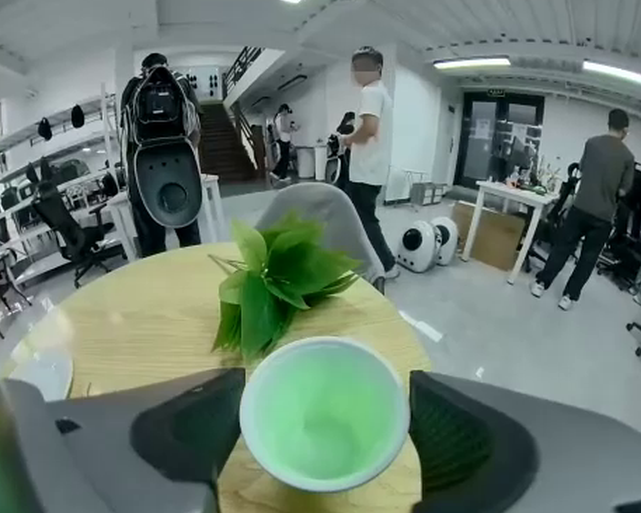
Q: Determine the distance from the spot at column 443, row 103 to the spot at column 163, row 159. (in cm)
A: It comes to 507.8 cm.
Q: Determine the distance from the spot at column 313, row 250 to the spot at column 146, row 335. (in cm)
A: It comes to 22.6 cm.
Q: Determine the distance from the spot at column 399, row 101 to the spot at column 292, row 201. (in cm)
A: It comes to 361.2 cm.
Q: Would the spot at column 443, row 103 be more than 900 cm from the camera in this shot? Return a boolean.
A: false
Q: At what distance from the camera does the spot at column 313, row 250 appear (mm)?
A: It's about 200 mm away.
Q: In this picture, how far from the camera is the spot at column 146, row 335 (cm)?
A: Approximately 20.3 cm.
